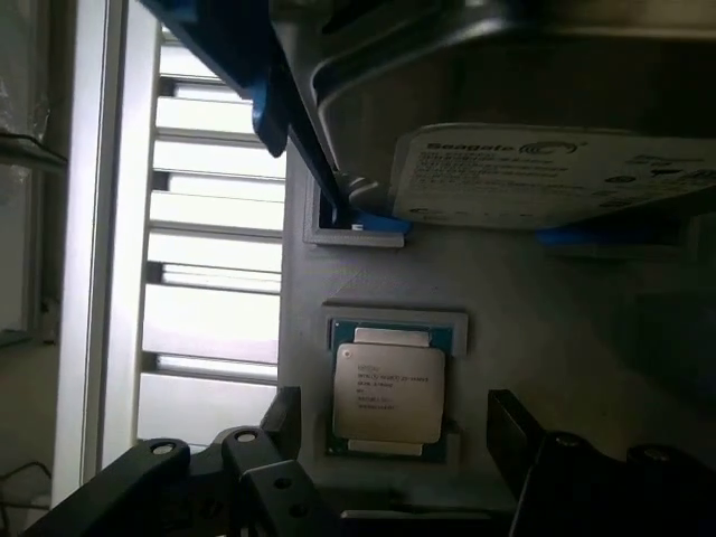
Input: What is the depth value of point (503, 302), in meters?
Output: about 0.178 meters
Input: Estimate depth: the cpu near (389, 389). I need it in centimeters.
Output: about 16.9 centimeters
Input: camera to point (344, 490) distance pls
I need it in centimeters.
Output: about 18.2 centimeters
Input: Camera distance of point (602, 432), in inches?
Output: about 7.0 inches
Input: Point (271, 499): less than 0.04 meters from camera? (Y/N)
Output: N
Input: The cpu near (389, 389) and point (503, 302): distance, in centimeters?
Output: about 5.8 centimeters
